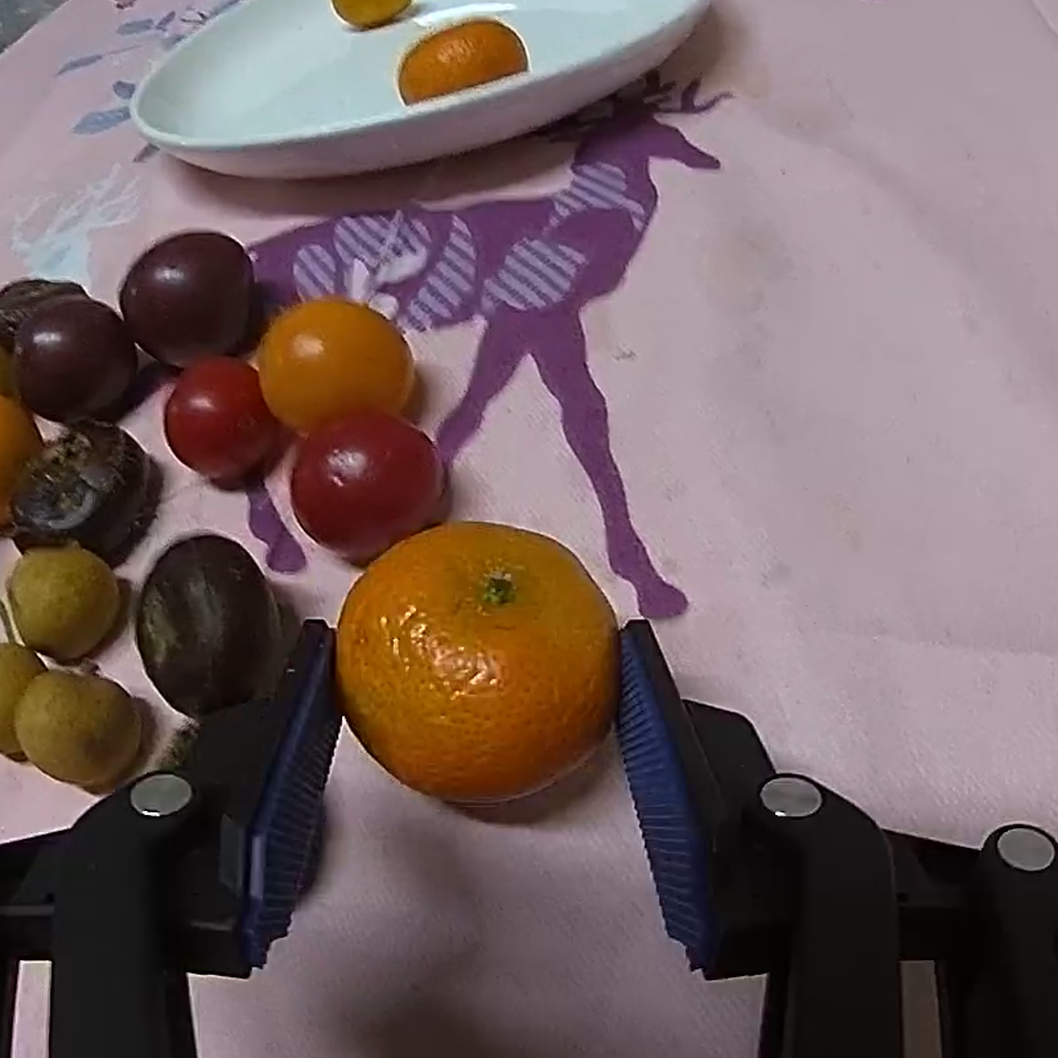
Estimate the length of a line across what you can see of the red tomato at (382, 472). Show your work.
Physical size ≈ 3.3 cm
Endpoints: (296, 521), (434, 443)
Size in the image = √((434 - 296)² + (521 - 443)²) = 159 px
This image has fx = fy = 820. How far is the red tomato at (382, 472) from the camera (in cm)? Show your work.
Depth = focal length × physical size / size in the image = 820 × 3.3 / 159 = 17.0 cm
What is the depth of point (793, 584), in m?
0.144
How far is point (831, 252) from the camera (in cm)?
19.9
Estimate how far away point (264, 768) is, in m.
0.080
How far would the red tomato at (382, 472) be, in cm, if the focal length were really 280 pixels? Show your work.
Depth = focal length × physical size / size in the image = 280 × 3.3 / 159 = 5.8 cm
